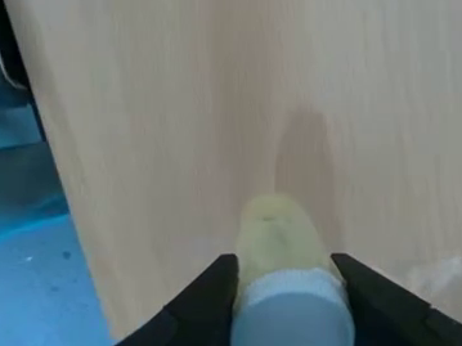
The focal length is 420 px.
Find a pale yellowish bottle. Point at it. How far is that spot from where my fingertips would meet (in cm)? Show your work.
Where the fingertips would meet: at (294, 270), depth ≈ 10.9 cm
Pale yellowish bottle: at (287, 299), depth ≈ 7.9 cm
Forward = object depth − fingertip depth = 7.9 − 10.9 = -3.0 cm
Right of the fingertips ≈ -0.4 cm
Down from the fingertips ≈ 0.0 cm
Distance = √(forward² + right² + down²) = √((-3.0)² + (-0.4)² + 0.0²) = 3.0 cm
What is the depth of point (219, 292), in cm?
7.9
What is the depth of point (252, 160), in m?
0.156
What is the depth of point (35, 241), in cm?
105.6
